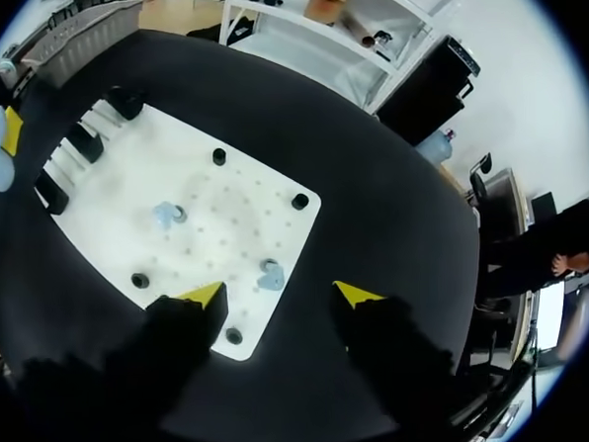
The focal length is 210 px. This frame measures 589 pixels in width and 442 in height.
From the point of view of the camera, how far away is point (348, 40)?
789 mm

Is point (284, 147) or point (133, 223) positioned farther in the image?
point (284, 147)

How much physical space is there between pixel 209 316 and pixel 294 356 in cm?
10.6

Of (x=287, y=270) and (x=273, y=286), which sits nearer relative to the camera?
(x=273, y=286)

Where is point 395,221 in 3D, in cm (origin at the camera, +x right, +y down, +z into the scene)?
(12.0, 0.1, 22.9)

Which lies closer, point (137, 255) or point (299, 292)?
point (137, 255)

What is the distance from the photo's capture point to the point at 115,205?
0.13 m

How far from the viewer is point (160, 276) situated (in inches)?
5.15

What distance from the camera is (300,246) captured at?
0.578 ft

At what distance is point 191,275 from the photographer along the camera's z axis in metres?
0.14

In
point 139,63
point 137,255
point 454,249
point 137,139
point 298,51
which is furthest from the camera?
point 298,51

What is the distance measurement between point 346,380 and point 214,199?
0.21 meters

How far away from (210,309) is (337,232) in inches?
5.48

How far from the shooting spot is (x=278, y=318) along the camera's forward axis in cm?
15.6

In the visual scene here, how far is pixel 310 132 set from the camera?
223mm

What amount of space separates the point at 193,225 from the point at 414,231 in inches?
9.78

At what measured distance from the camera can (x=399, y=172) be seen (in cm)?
25.9

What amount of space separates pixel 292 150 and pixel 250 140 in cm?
4.4

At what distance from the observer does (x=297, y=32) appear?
1195 millimetres

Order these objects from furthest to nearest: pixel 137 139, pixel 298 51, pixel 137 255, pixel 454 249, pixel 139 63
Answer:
pixel 298 51 > pixel 454 249 > pixel 139 63 > pixel 137 139 > pixel 137 255

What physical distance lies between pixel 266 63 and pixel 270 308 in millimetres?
314

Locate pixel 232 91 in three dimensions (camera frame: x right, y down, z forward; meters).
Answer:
(-0.072, -0.154, 0.206)

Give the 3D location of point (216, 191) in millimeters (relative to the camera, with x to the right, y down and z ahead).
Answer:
(-64, -24, 164)
